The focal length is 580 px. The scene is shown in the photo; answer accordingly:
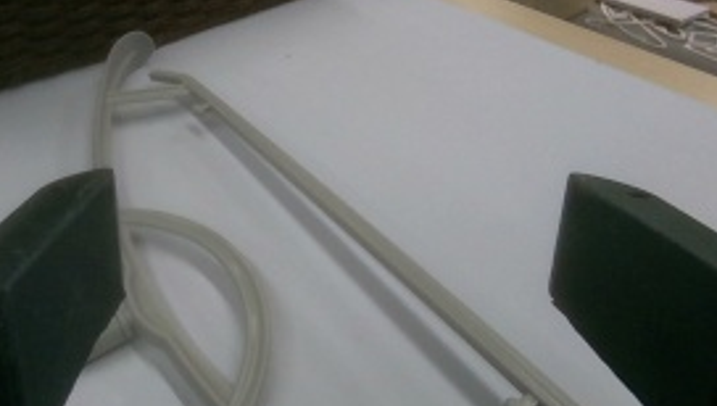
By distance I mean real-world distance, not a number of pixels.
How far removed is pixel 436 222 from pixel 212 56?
0.690ft

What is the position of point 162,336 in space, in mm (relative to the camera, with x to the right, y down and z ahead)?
(-77, 52, 221)

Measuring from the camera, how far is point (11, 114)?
323 mm

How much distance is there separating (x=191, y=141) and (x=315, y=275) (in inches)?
4.73

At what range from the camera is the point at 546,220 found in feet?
0.999

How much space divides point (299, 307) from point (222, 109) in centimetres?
14.3

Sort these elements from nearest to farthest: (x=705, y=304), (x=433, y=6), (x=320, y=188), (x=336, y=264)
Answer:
1. (x=705, y=304)
2. (x=336, y=264)
3. (x=320, y=188)
4. (x=433, y=6)

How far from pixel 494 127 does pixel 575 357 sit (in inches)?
6.25

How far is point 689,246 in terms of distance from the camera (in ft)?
0.265

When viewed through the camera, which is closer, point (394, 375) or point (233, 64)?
point (394, 375)

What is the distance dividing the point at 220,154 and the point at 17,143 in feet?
0.385

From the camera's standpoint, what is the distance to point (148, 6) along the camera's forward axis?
382 millimetres

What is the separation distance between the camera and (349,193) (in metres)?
0.304

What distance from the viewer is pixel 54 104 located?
0.336 m

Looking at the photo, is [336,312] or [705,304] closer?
[705,304]

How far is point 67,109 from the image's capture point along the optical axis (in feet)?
1.092

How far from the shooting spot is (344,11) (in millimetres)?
470

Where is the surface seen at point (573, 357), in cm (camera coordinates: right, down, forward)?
(8.4, 6.1, 24.5)

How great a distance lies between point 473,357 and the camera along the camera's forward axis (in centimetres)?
24.0

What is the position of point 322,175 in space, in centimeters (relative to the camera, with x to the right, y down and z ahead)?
(-2.0, -1.5, 31.2)

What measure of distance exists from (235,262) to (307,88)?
162 mm

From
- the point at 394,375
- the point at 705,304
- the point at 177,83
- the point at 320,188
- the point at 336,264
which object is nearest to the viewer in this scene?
the point at 705,304

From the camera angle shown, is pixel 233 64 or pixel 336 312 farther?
pixel 233 64
